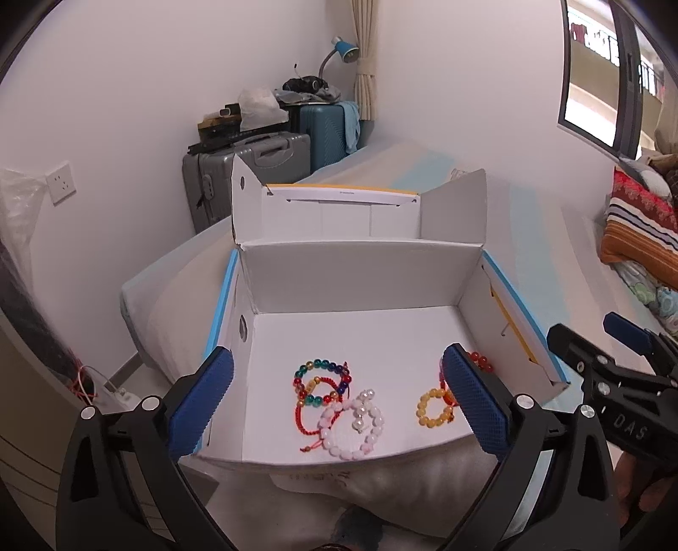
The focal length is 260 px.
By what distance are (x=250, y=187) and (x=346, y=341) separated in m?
0.275

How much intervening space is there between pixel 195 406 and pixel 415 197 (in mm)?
566

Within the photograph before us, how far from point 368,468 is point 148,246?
0.926 metres

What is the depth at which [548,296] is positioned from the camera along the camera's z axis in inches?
17.68

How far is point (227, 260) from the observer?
0.441 m

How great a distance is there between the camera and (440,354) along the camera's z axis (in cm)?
33.1

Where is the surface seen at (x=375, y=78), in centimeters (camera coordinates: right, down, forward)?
(19.5, -101.5, 102.7)

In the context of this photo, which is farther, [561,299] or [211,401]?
[561,299]

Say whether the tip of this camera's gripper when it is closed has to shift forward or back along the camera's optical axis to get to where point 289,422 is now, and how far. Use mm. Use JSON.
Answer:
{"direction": "forward", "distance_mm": 122}

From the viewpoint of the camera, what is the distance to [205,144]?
66.0cm

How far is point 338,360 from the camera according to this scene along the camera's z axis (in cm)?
32.0

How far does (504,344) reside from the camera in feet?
0.915

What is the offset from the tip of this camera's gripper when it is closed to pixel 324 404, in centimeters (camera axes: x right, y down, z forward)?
(-1.4, 10.8, 14.2)

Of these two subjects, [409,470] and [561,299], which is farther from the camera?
[561,299]

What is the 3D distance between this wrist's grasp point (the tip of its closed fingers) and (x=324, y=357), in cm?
20.3

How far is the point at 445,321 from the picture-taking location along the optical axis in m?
0.377

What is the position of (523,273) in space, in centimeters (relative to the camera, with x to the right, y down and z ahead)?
(44.7, -1.2, 50.9)

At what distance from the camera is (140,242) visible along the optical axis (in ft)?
2.318

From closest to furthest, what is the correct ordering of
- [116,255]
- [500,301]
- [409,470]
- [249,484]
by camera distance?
1. [409,470]
2. [500,301]
3. [249,484]
4. [116,255]

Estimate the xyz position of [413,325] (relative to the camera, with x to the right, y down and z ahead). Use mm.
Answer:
(112, 69, 369)

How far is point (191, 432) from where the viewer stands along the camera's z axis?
0.065 meters

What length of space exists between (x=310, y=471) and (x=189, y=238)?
0.941 m

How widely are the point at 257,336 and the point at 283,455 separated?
165 mm

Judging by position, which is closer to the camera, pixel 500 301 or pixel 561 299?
pixel 500 301

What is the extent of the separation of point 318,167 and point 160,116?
67.1 cm

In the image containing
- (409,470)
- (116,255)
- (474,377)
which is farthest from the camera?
(116,255)

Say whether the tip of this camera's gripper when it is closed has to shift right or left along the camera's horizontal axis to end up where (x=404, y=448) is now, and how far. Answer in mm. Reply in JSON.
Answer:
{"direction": "right", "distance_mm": 73}
